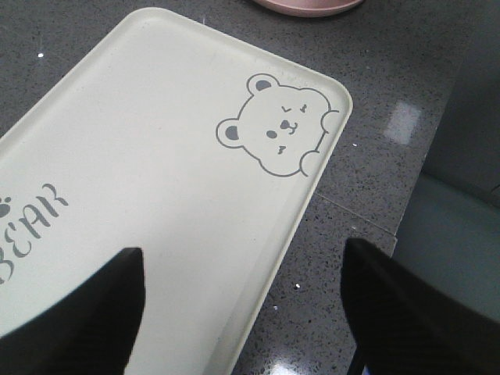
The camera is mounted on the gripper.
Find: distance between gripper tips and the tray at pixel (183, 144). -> approximately 25.6 centimetres
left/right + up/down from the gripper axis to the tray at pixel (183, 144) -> 5.0 centimetres left; 4.0 centimetres down
